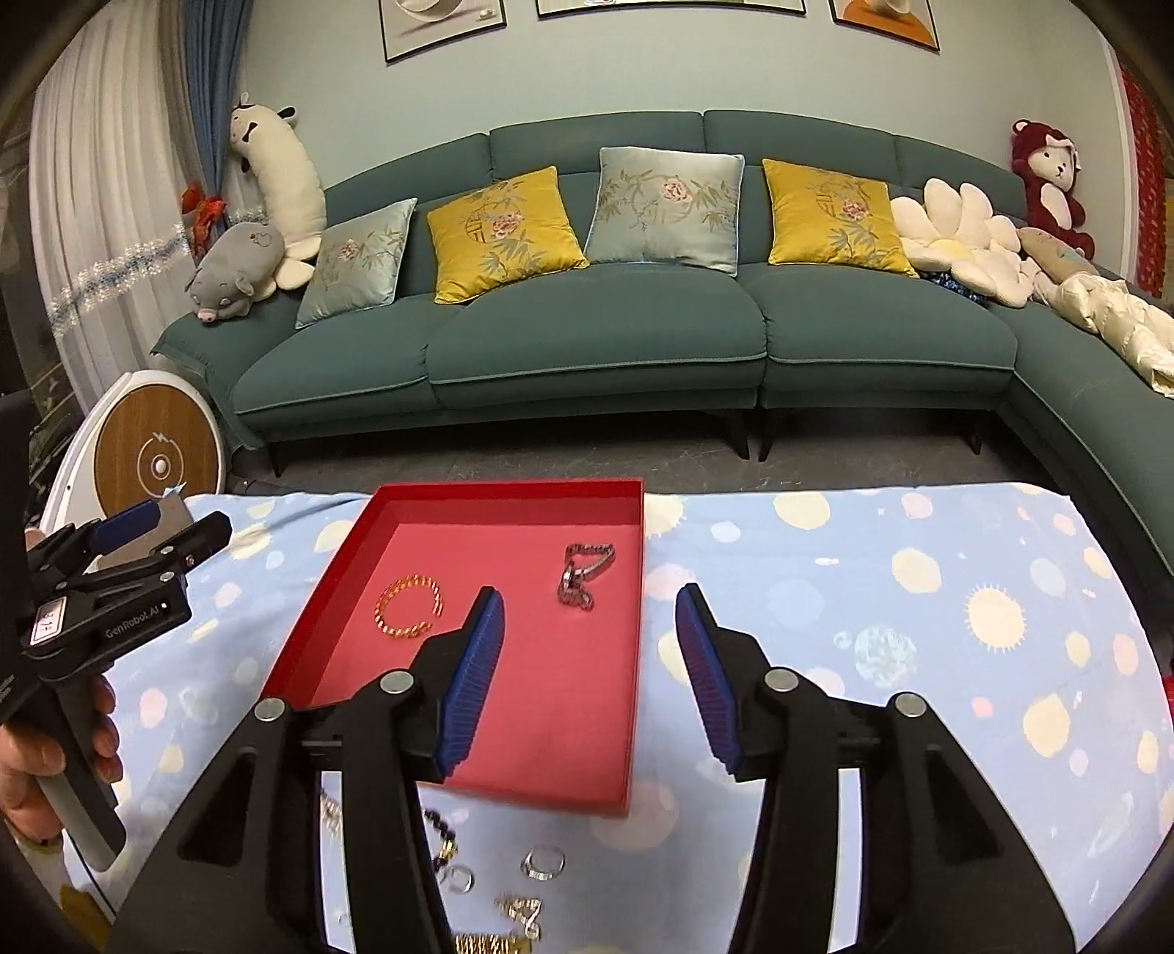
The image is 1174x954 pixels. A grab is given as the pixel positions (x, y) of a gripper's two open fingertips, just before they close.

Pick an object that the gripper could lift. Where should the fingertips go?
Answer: [[554, 778], [577, 837]]

